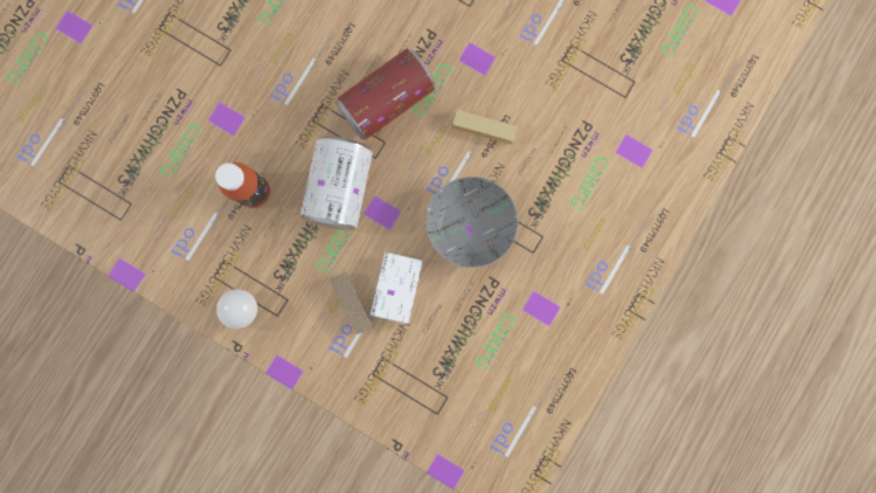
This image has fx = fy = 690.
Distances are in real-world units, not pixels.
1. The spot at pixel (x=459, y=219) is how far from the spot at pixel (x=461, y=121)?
About 13.2 cm
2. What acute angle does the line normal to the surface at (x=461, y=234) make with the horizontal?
About 90 degrees
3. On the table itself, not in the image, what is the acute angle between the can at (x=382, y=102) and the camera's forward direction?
About 51 degrees
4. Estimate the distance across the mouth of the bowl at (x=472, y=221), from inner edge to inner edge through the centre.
About 11.7 cm
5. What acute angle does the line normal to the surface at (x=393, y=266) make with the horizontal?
About 90 degrees
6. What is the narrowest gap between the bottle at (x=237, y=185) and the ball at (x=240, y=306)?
About 11.1 cm
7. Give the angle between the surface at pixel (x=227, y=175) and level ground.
About 0 degrees
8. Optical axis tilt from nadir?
About 5 degrees
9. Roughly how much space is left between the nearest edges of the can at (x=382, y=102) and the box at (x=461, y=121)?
About 3.8 cm
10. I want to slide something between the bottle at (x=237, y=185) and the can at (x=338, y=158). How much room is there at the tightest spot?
About 5.5 cm
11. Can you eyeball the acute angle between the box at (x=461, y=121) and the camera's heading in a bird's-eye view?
About 76 degrees
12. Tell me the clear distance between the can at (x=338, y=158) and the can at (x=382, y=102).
About 1.2 cm
